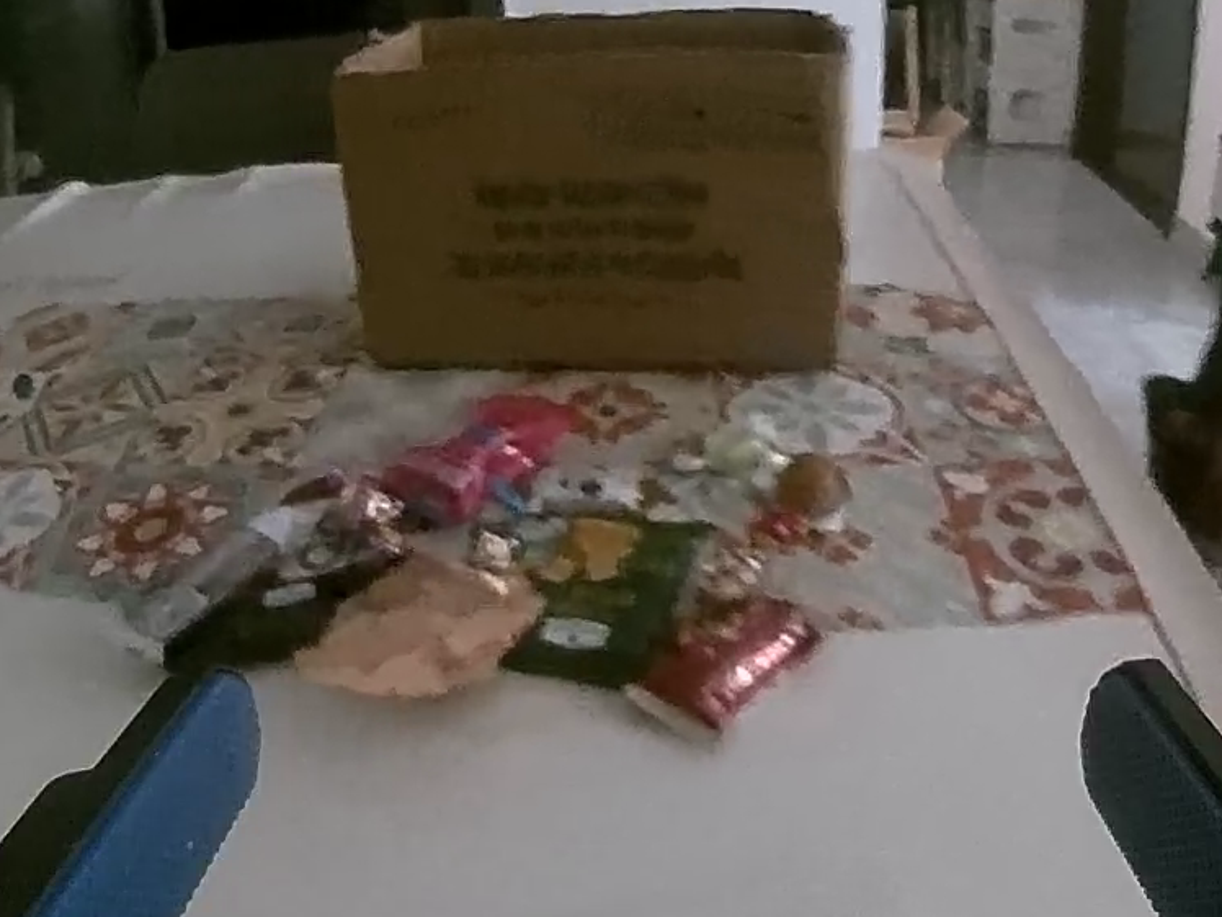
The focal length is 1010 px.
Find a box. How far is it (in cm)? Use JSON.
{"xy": [602, 188], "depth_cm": 43.6}
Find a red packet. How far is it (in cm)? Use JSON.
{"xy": [724, 670], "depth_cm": 28.1}
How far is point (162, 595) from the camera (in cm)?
29.5
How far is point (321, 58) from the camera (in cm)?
88.8
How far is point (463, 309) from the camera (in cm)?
47.1
